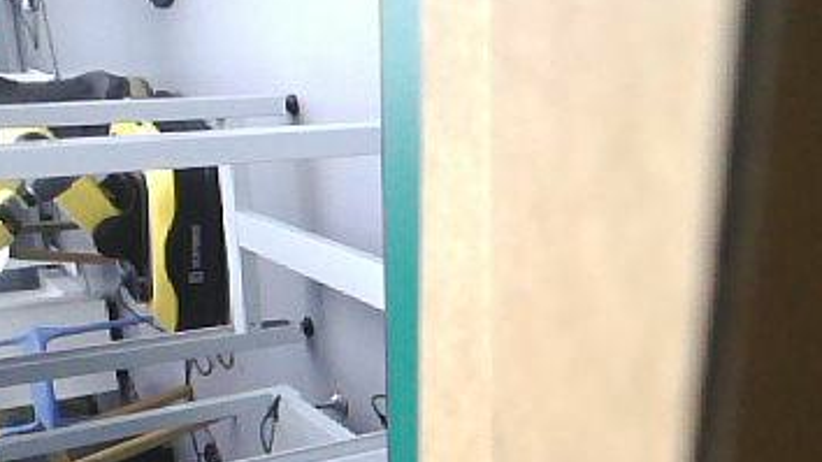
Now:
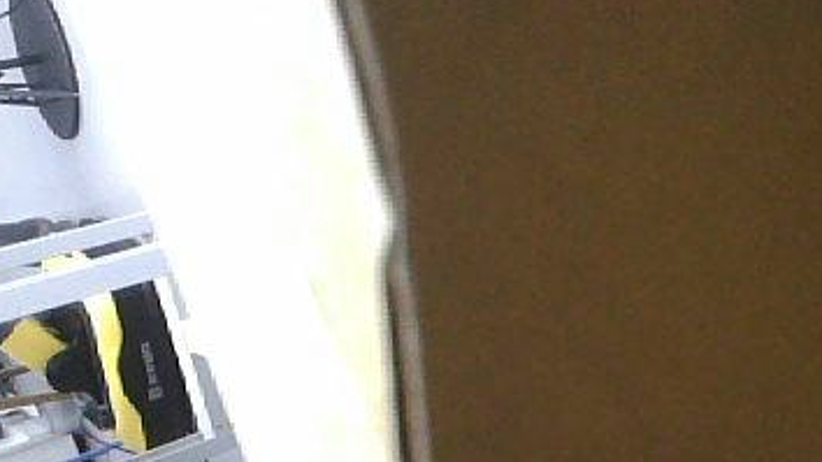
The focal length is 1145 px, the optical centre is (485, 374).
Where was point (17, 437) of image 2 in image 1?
[52, 290]
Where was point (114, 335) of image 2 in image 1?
[168, 212]
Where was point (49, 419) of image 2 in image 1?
[87, 279]
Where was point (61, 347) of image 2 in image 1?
[114, 212]
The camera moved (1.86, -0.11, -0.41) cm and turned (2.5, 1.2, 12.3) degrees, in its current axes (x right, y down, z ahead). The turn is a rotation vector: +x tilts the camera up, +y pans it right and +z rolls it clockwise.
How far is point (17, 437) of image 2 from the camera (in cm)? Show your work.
Match in image 1: (52, 290)
Lens distortion: small
Without the rotation = (52, 290) rotated by (-2.5, -1.2, -12.3) degrees = (22, 437)
Disparity in x = 22 - 17 = 5 px, too small to triangulate
Depth by eye ≈ 351.2 cm
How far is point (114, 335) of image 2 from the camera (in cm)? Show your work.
Match in image 1: (168, 212)
Lens distortion: small
Without the rotation = (168, 212) rotated by (-2.5, -1.2, -12.3) degrees = (121, 335)
Disparity in x = 121 - 114 = 7 px, too small to triangulate
Depth by eye ≈ 321.9 cm
